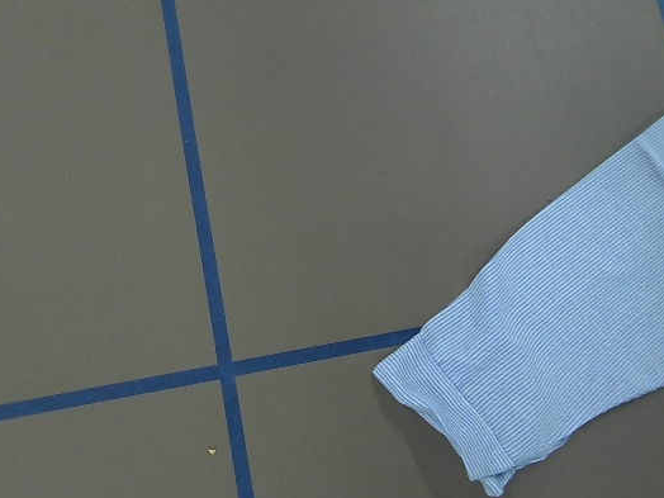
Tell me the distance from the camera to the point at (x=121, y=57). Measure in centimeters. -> 42.4
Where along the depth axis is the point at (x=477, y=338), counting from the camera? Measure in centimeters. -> 41.3
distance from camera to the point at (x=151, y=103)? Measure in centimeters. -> 42.1
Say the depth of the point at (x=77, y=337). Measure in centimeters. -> 38.5
